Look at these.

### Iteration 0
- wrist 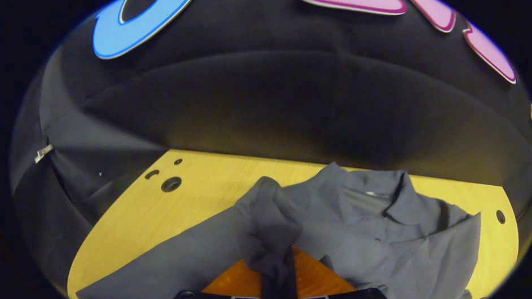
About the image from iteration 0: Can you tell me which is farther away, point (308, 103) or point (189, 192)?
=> point (189, 192)

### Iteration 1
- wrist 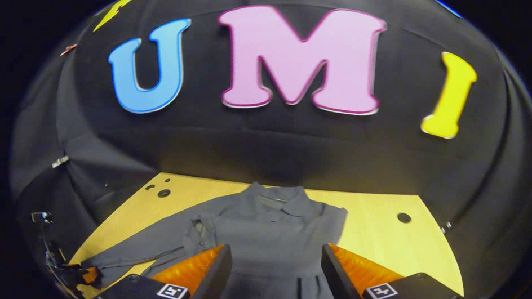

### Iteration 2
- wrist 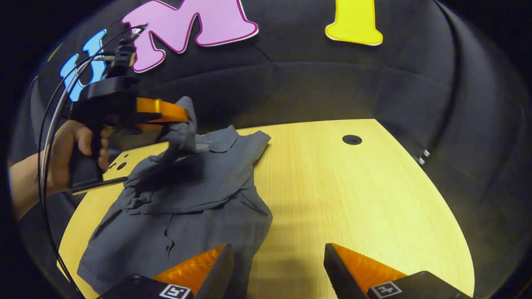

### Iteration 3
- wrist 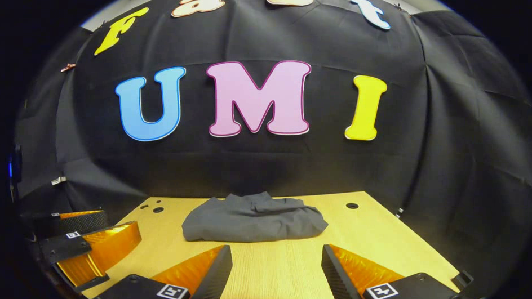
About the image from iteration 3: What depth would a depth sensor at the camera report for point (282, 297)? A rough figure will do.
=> about 25 centimeters
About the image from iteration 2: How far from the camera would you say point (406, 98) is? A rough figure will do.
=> about 45 centimeters
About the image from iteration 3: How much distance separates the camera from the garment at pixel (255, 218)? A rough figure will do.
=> about 57 centimeters
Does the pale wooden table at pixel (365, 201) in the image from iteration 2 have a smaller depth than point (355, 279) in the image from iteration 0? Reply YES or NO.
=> NO
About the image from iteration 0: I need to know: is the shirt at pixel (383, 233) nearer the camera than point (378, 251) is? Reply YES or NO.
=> NO
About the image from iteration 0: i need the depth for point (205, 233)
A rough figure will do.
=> about 23 centimeters
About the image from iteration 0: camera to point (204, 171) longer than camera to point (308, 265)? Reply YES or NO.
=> YES
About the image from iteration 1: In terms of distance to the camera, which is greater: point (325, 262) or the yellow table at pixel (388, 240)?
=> the yellow table at pixel (388, 240)
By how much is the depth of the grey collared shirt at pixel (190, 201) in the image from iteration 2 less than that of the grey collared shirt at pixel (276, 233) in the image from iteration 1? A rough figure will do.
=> 7 centimeters
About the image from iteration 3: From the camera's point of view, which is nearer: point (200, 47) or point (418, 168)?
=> point (200, 47)
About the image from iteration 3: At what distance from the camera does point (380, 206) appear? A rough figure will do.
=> about 62 centimeters
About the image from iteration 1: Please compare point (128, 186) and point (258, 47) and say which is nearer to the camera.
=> point (258, 47)
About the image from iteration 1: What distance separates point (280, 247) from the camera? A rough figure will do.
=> about 34 centimeters
